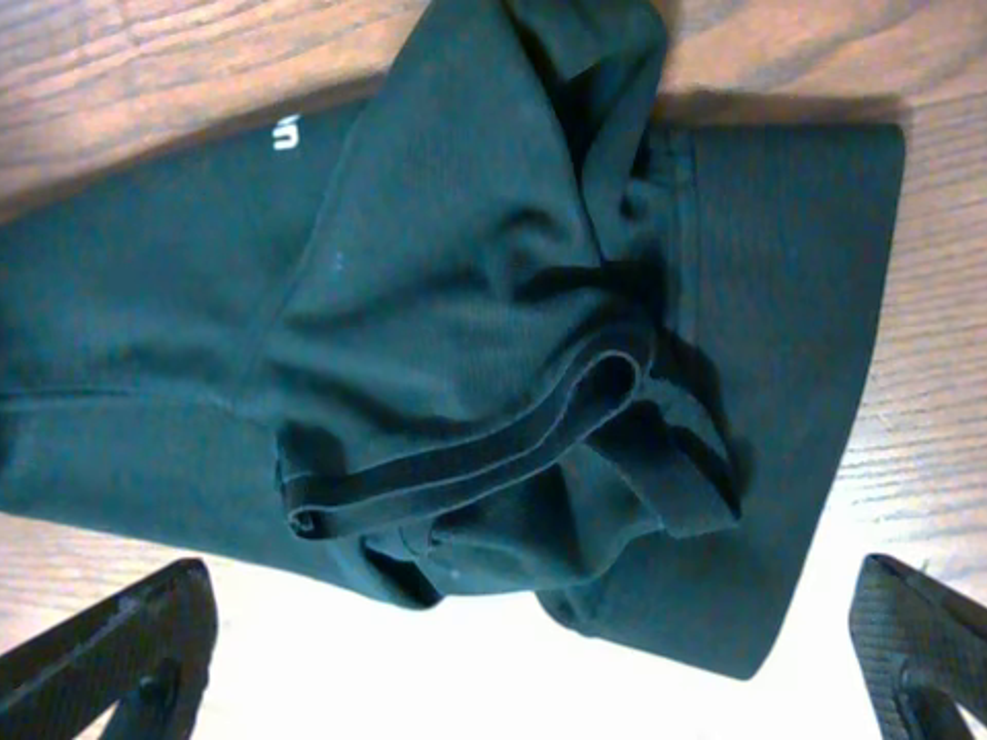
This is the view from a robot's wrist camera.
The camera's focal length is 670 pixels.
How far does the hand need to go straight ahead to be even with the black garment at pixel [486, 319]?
5.9 inches
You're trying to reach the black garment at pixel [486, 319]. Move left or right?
Left
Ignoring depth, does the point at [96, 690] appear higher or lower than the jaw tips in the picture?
Lower
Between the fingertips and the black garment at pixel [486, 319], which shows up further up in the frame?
The black garment at pixel [486, 319]
